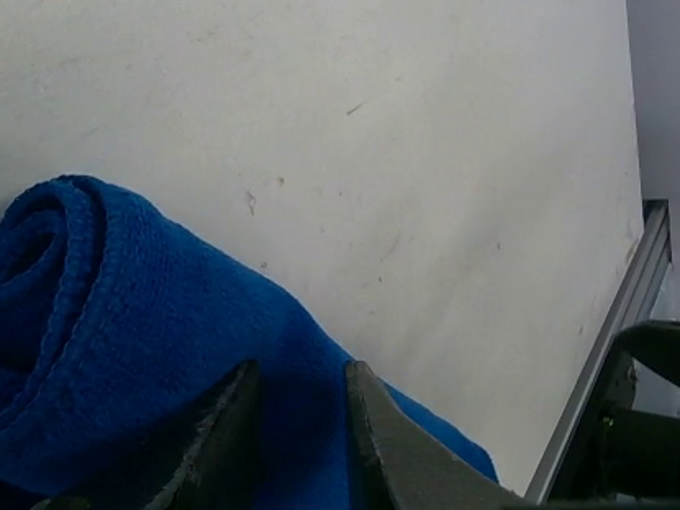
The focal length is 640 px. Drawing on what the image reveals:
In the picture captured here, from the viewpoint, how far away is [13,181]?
0.136 metres

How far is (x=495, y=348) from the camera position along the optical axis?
13.57 inches

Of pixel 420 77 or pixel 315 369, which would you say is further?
pixel 420 77

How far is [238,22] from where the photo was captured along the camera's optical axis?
0.186 metres

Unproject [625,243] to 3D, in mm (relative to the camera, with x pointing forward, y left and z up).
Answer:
(554, -248, 10)

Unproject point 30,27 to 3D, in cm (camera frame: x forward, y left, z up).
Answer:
(13.7, 6.7, 4.9)

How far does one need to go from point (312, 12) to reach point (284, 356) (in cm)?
12.6

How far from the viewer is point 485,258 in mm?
329

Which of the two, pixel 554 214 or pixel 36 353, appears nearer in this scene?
pixel 36 353

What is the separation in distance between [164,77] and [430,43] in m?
0.144

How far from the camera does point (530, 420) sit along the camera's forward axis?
0.393 meters

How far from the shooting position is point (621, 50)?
518 millimetres

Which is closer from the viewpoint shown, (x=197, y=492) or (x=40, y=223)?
(x=197, y=492)

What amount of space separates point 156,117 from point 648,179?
610mm

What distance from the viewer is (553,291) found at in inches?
16.31

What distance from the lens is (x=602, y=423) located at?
46.9 centimetres

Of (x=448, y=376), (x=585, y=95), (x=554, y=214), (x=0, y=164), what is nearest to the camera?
(x=0, y=164)

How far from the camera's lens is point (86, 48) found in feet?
0.486

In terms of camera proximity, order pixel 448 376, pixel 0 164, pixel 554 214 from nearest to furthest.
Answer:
1. pixel 0 164
2. pixel 448 376
3. pixel 554 214

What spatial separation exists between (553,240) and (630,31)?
0.291 metres

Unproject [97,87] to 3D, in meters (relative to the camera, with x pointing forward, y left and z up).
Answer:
(0.151, 0.058, 0.040)

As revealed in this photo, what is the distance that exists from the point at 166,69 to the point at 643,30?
543 mm

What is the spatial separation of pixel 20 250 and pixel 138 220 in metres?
0.022
